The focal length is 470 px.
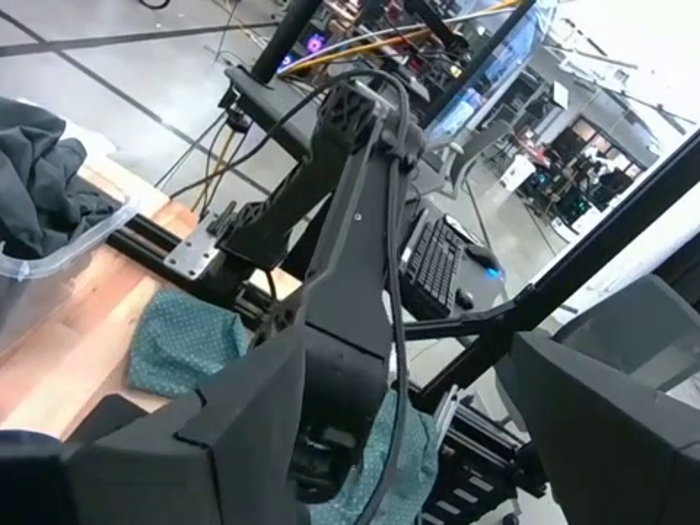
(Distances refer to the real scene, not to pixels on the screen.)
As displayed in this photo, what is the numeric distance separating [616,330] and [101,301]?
2.171 metres

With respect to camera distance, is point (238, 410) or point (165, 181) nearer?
point (238, 410)

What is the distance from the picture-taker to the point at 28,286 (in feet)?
1.335

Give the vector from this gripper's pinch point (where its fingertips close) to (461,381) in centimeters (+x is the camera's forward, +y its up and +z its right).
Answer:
(62.3, -16.6, 16.1)

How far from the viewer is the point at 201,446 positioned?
0.058 m

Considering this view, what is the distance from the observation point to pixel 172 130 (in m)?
2.755

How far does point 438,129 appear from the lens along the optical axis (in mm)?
1069

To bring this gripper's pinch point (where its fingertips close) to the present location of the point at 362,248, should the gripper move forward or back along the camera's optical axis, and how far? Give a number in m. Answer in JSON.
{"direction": "forward", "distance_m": 0.192}

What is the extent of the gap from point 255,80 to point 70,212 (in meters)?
0.780

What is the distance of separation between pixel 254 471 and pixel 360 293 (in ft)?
0.690

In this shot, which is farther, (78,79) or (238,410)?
(78,79)

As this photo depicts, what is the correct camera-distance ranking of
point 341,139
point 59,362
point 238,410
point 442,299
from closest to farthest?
point 238,410 → point 341,139 → point 59,362 → point 442,299

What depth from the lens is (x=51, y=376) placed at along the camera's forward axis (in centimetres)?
47.7

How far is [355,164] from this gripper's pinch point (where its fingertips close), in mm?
250

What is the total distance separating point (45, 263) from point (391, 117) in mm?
301

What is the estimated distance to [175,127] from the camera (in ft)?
9.085

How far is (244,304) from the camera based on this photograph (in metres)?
0.702

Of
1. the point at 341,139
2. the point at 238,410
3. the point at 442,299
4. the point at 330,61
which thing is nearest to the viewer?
the point at 238,410

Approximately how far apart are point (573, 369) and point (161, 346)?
0.556 m

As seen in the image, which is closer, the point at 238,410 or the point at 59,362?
the point at 238,410

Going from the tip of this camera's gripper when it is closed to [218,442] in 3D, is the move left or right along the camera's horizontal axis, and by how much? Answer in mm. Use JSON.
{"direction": "left", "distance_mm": 31}

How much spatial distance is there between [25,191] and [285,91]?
84.7cm

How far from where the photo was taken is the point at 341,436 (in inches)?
10.37

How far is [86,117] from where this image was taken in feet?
7.751

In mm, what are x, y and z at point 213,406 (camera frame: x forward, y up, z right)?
(68, -21, -20)

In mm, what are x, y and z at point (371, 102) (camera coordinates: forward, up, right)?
(374, 126, 17)

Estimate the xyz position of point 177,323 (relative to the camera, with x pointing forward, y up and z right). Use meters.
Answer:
(0.612, -0.078, -0.221)
